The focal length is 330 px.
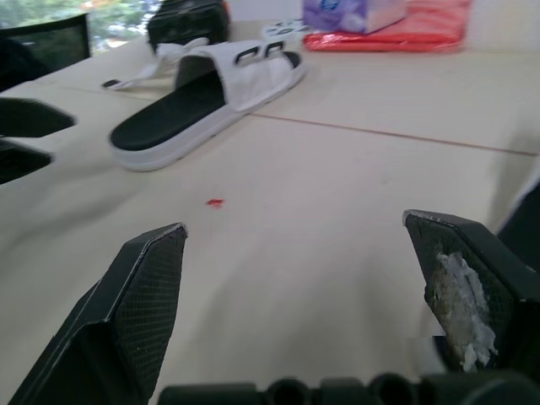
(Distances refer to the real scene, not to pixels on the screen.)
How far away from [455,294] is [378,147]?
0.633ft

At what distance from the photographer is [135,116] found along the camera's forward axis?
0.311m

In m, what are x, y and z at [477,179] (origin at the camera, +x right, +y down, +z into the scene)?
(0.133, -0.015, 0.209)

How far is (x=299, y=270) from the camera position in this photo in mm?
174

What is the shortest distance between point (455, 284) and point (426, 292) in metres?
0.016

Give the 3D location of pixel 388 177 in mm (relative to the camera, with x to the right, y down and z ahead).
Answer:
(80, -17, 223)

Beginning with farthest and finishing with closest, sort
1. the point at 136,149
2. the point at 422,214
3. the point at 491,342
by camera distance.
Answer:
the point at 136,149, the point at 422,214, the point at 491,342

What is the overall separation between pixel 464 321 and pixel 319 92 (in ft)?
1.005

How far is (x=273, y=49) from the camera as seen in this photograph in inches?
13.20

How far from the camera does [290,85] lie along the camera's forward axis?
14.16 inches

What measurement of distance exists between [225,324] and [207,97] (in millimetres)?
238

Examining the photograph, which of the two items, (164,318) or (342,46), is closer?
(164,318)

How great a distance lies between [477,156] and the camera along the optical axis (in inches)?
8.95

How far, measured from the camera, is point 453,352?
0.074 meters

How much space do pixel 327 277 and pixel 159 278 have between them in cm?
10.7

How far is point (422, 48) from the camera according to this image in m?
0.378

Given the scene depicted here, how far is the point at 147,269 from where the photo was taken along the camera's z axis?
0.073 meters

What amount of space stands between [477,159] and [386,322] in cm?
14.7

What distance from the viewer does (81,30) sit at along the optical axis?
890mm

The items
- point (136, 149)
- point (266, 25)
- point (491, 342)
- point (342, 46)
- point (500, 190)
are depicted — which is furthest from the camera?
point (266, 25)

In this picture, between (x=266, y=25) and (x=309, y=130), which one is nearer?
(x=309, y=130)

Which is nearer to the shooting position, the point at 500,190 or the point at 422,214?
the point at 422,214

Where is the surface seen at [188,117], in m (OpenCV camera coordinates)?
(-0.074, -0.077, 0.296)
